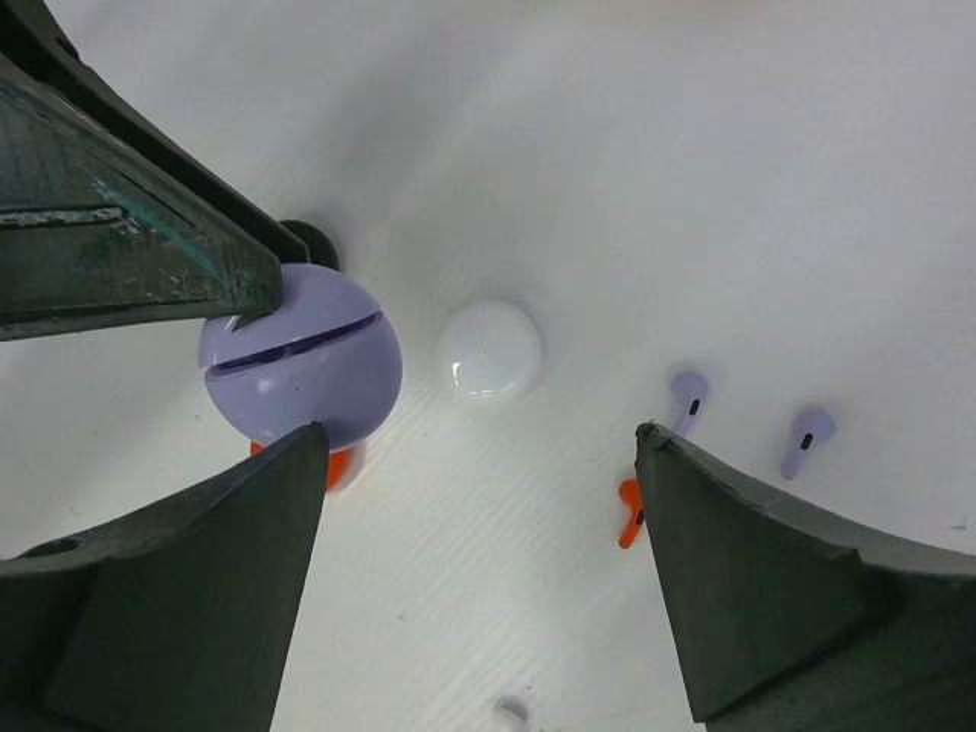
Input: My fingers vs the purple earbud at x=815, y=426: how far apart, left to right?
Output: right: 6 inches
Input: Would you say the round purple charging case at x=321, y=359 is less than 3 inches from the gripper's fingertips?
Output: yes
